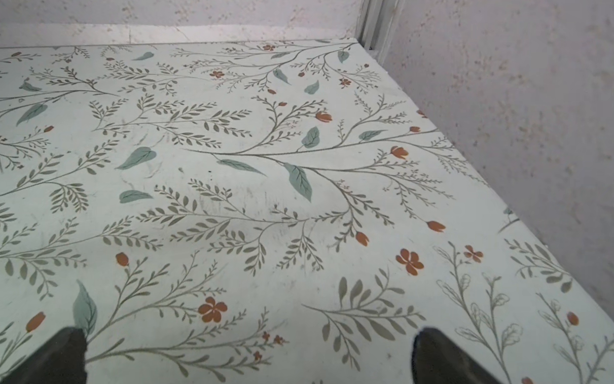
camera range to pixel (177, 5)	40.6 centimetres
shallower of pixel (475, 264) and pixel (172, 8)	pixel (475, 264)
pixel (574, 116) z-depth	29.4 centimetres
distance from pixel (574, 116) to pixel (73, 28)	52.6 centimetres
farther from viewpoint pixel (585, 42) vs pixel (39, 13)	pixel (39, 13)
